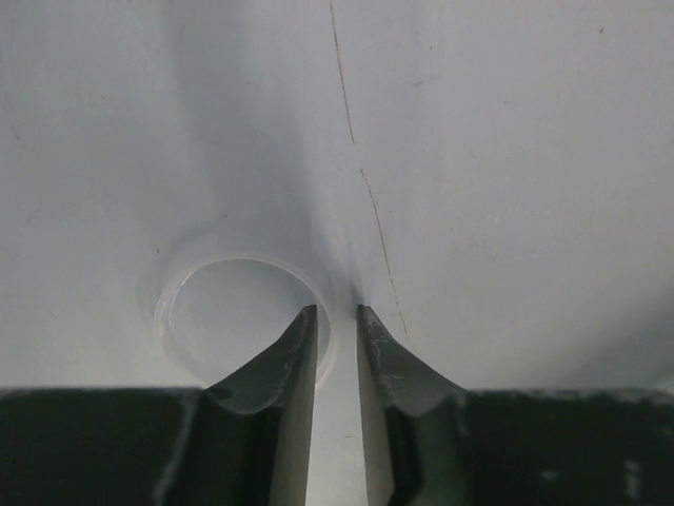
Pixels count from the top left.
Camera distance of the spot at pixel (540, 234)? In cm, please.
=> 14.4
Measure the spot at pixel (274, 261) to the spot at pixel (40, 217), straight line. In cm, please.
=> 8.1
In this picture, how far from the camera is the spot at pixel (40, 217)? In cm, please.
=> 14.0
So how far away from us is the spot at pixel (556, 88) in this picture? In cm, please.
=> 12.8
